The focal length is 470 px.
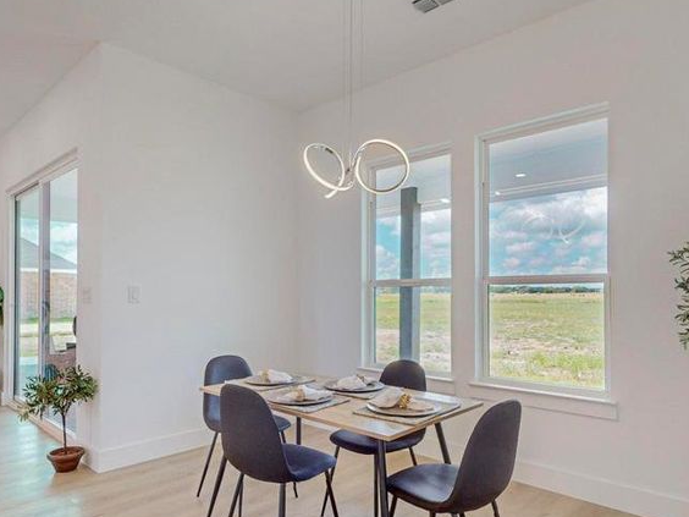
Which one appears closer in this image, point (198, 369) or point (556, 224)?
point (556, 224)

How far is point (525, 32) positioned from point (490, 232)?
1345mm

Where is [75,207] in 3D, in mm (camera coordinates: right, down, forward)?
(-2311, -426, 4182)

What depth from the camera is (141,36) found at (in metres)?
3.45

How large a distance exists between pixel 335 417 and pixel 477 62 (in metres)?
2.75

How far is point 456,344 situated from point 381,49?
88.0 inches

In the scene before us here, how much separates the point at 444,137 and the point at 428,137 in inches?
5.8

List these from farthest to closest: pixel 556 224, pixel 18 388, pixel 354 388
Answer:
1. pixel 18 388
2. pixel 556 224
3. pixel 354 388

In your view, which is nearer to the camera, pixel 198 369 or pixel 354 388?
pixel 354 388

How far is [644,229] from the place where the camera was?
2.65 metres

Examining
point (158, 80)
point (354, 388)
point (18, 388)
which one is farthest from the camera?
point (18, 388)

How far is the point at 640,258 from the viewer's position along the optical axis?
2651 mm

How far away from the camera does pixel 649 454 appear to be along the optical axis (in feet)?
8.29

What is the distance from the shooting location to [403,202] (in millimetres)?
4026

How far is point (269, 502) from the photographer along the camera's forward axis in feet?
9.03

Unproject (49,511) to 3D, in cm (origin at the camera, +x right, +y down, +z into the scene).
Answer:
(-171, 148, 269)

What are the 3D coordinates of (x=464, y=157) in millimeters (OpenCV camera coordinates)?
(892, -734, 3493)

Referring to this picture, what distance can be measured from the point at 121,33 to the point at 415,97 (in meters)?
2.16

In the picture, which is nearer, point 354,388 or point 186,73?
point 354,388

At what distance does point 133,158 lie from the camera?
143 inches

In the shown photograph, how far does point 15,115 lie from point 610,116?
5.41 m

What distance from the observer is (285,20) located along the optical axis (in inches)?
127

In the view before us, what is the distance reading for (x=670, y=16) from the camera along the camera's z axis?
2652 millimetres
